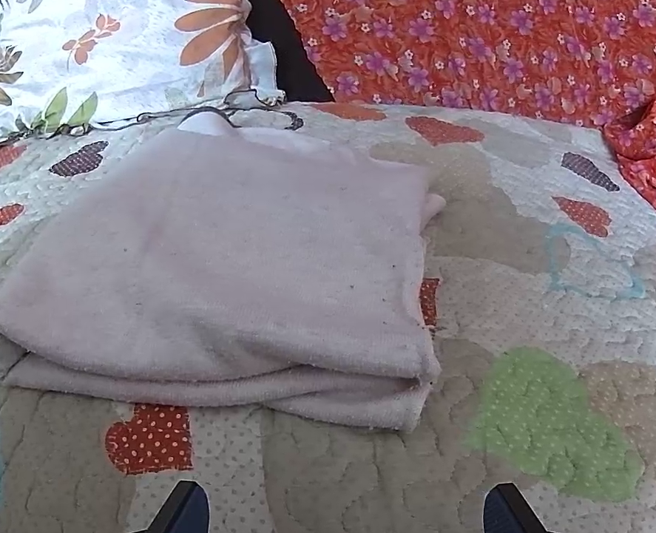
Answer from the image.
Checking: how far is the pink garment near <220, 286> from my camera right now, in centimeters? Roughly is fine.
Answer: 19 cm.
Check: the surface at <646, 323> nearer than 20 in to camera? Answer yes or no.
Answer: yes
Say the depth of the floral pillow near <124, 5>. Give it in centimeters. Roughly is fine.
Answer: It's about 47 cm away.
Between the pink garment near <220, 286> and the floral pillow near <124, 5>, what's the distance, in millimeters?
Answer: approx 493 mm
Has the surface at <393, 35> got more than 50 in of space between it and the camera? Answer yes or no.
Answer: no
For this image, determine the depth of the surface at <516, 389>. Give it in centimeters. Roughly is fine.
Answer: Its depth is about 20 cm.
